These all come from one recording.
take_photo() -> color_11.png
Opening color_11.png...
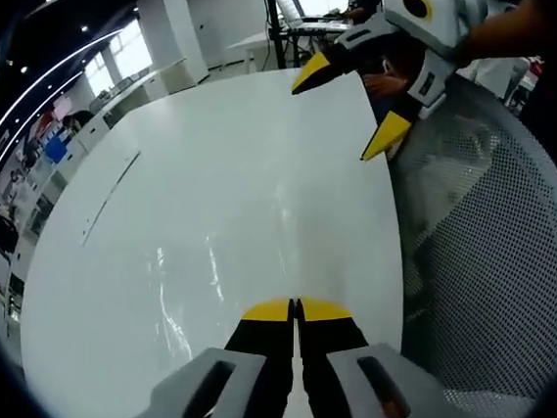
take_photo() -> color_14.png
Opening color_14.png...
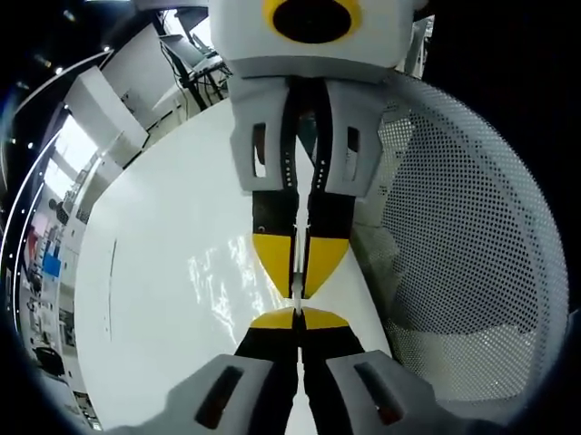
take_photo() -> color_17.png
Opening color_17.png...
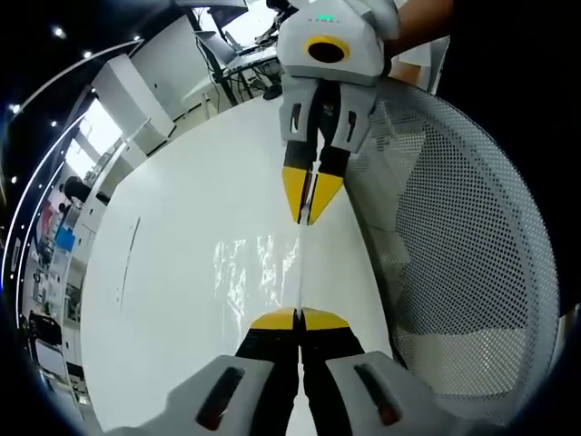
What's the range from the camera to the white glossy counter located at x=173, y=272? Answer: Its depth is about 31.1 cm.
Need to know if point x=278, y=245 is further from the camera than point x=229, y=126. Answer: No.
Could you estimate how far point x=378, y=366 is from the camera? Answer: The depth is 4.9 cm.
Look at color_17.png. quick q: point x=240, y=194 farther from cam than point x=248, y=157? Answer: No.
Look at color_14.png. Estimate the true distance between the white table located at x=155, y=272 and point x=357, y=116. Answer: About 40.2 cm.
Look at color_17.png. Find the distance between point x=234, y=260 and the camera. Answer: Looks like 28.5 cm.
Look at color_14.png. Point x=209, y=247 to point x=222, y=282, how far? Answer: The distance is about 6.6 cm.
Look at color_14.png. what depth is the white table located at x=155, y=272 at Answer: 29.2 cm, roughly.
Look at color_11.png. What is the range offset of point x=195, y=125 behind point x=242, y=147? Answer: 11.3 cm behind.
